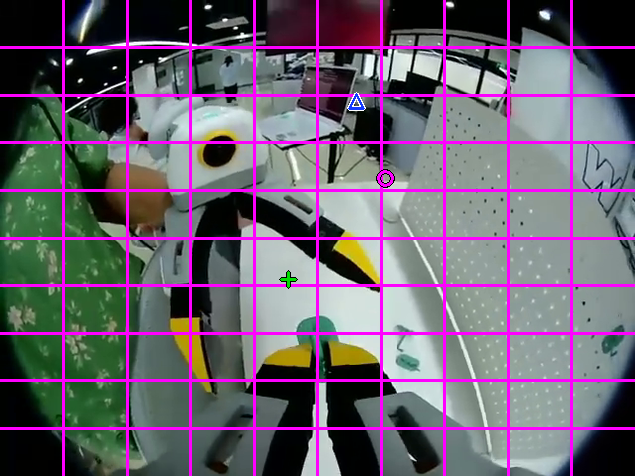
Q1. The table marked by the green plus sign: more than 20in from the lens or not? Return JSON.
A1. {"value": false}

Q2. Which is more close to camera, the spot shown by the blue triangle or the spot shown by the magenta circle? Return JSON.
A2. {"value": "spot shown by the magenta circle"}

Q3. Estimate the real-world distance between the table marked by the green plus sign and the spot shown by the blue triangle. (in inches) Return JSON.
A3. {"value_in": 188.4}

